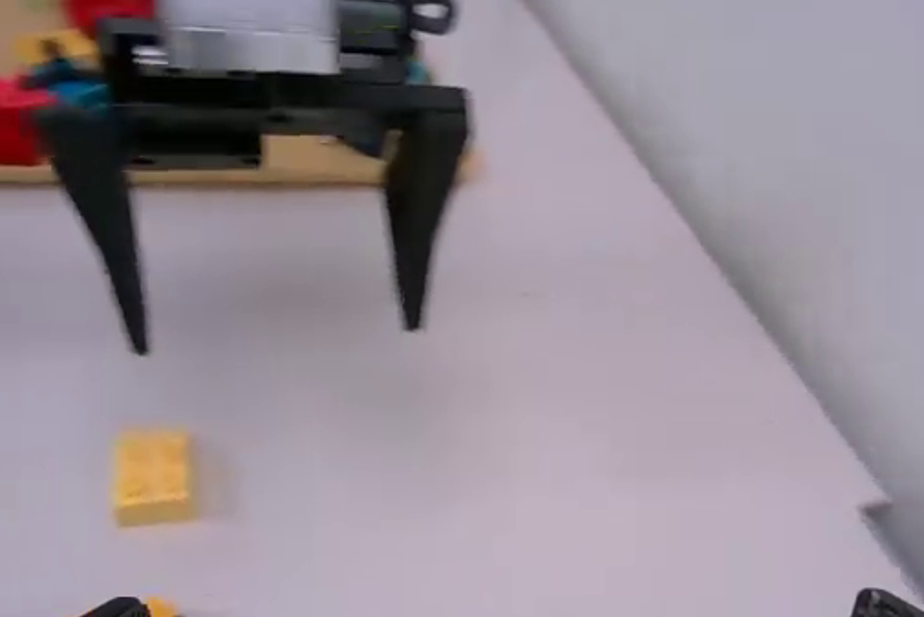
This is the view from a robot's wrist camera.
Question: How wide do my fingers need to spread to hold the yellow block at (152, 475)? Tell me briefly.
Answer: Somewhere near 3.2 centimeters.

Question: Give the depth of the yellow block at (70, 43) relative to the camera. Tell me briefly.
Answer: Around 50.5 centimeters.

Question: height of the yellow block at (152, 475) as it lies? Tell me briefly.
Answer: It's 1.9 centimeters tall.

